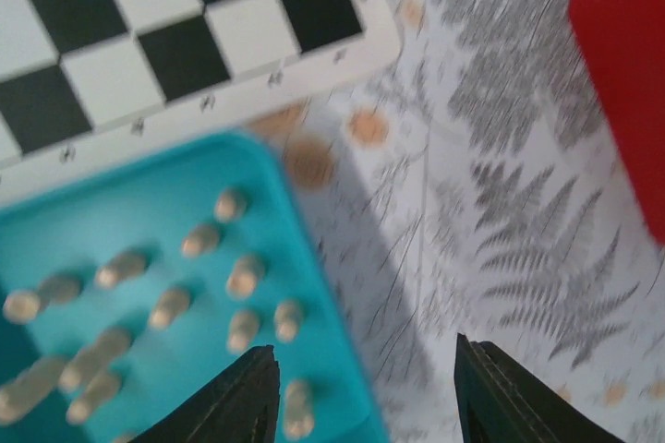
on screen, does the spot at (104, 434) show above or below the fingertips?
Below.
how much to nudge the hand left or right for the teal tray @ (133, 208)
Left 13 cm.
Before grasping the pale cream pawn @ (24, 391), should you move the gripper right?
No.
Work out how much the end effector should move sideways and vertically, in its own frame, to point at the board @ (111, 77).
Left 13 cm and up 5 cm.
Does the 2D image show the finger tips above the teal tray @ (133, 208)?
No.
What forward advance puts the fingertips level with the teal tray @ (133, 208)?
11 cm.
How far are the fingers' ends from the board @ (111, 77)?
20 cm.
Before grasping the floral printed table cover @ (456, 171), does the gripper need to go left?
No.
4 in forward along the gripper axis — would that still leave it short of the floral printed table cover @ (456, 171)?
Yes.
